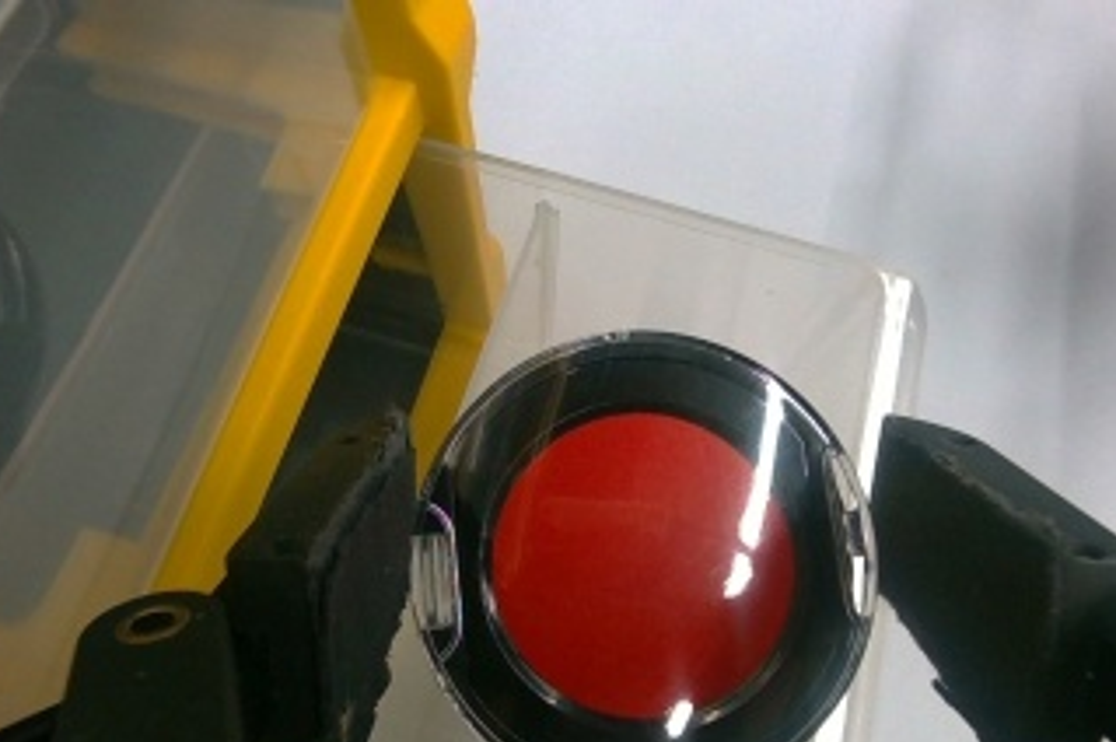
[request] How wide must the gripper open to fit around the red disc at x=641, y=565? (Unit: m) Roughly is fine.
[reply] 0.03 metres
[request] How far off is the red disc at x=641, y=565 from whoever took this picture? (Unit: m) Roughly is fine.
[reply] 0.08 metres
